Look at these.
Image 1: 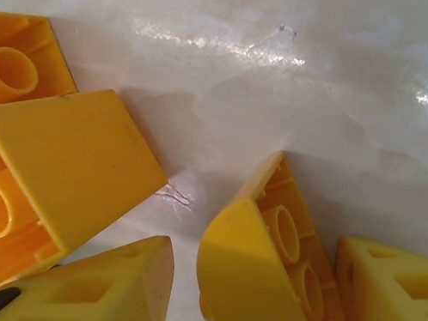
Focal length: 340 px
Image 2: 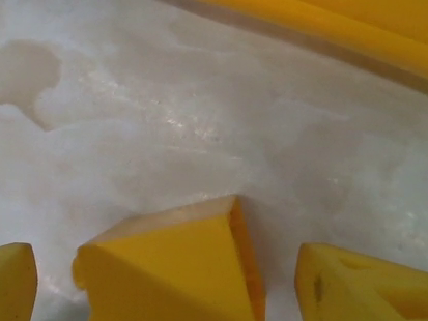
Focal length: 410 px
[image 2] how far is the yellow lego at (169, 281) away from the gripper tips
0.5cm
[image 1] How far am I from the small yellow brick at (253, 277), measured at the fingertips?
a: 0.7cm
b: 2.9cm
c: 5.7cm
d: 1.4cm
b: 2.9cm
